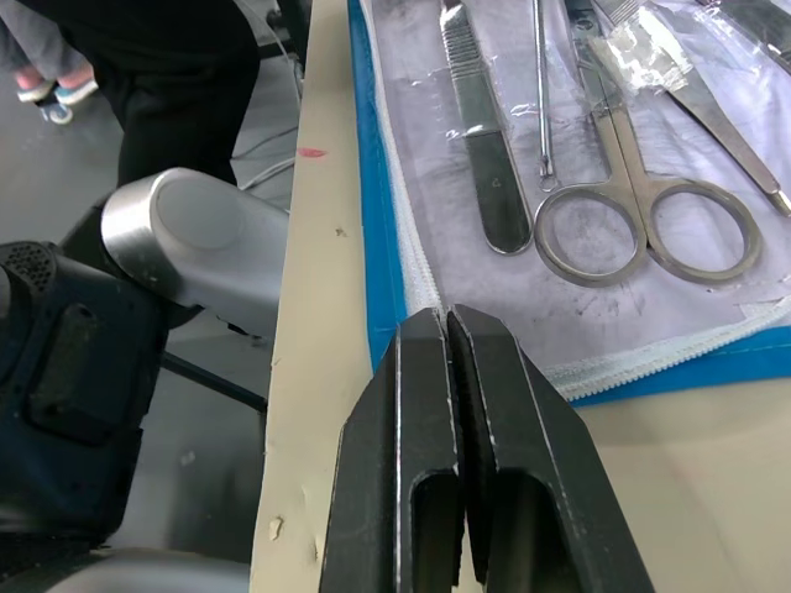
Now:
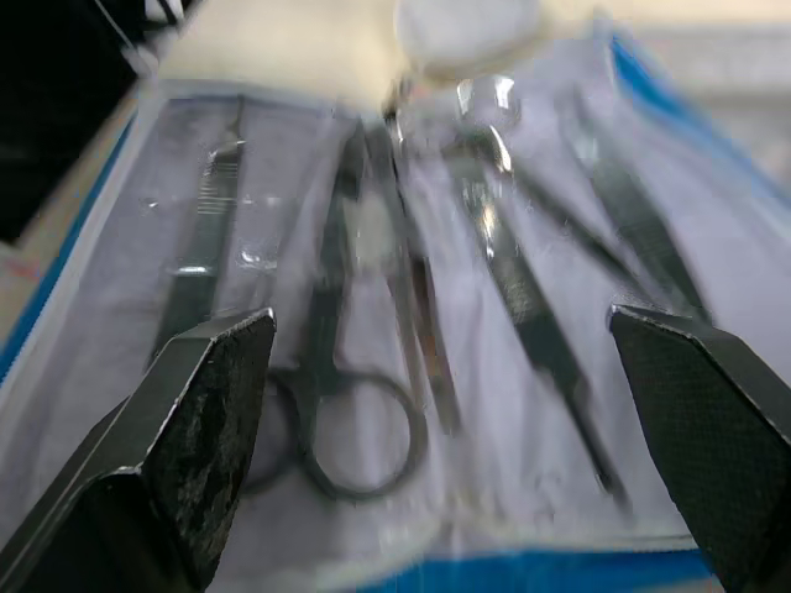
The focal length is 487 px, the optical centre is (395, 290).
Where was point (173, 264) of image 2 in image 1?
[458, 128]
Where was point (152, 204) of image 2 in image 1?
[413, 83]
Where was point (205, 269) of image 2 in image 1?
[488, 125]
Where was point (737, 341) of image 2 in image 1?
on the gripper
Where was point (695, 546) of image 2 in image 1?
out of view
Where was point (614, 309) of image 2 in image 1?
out of view
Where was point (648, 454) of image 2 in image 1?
out of view
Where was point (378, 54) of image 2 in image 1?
out of view
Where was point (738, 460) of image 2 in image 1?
on the gripper
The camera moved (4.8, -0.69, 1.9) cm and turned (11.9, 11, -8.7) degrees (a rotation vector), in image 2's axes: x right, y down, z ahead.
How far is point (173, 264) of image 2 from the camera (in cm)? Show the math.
Same point in image 1: (458, 128)
Lens distortion: small
With the camera's turn undone = (458, 128) rotated by (-11.9, -11, 8.7) degrees = (379, 239)
Disparity in x = 379 - 173 = 206 px
Pixels from centre = 379 - 395 = -16 px
Depth = (focal length * move right - pixels from centre * move ahead) / disparity = (487 * 4.8 - (-16) * 1.9) / 206 = (2337.6 - (-30.4)) / 206 = 2368 / 206 = 11.5 cm
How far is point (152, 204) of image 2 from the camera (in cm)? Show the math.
Same point in image 1: (413, 83)
Lens distortion: small
With the camera's turn undone = (413, 83) rotated by (-11.9, -11, 8.7) degrees = (343, 191)
Disparity in x = 343 - 152 = 191 px
Pixels from centre = 343 - 395 = -52 px
Depth = (focal length * move right - pixels from centre * move ahead) / disparity = (487 * 4.8 - (-52) * 1.9) / 191 = (2337.6 - (-98.8)) / 191 = 2436.4 / 191 = 12.8 cm
